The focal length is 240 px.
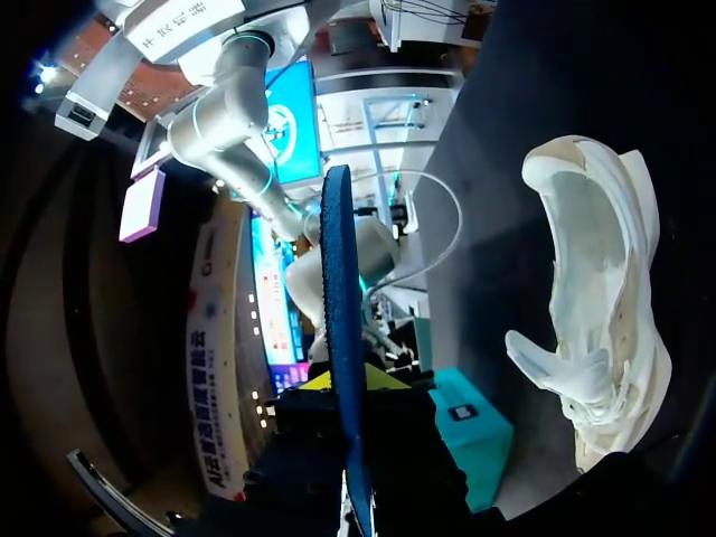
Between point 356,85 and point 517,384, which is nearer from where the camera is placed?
point 517,384

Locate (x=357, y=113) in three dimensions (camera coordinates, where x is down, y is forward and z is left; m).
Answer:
(-2.331, 2.873, -0.016)

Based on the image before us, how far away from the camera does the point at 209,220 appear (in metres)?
5.02

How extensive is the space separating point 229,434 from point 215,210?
5638mm

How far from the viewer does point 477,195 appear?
0.41m

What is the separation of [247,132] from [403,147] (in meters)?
1.35

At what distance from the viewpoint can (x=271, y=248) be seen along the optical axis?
18.871 feet

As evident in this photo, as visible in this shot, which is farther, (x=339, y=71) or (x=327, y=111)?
(x=327, y=111)

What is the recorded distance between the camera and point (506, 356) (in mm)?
350

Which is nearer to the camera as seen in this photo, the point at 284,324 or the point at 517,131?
the point at 517,131

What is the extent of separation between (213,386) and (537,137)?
632.3 cm

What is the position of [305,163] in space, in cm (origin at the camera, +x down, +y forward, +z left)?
(-70.5, 137.8, 32.2)

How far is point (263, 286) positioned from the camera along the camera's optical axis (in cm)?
588.4

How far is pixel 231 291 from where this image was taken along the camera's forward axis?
493.8cm

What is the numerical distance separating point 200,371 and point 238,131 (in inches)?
241.17

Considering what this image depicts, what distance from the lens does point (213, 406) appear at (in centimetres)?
435.3

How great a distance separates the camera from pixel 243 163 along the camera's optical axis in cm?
40.5

